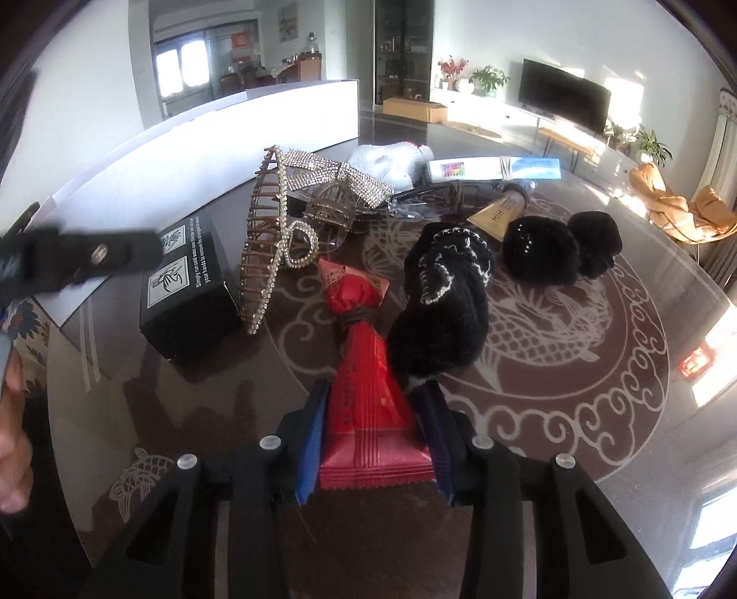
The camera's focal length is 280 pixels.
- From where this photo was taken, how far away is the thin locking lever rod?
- No thin locking lever rod in view, so I can't say.
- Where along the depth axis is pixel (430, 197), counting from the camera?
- 225 mm
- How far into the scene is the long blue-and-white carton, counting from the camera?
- 221 mm
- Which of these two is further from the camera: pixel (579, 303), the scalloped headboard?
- I can't spot any scalloped headboard.
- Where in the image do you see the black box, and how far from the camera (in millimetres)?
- (189, 286), 122 mm
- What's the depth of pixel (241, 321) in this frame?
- 152 mm
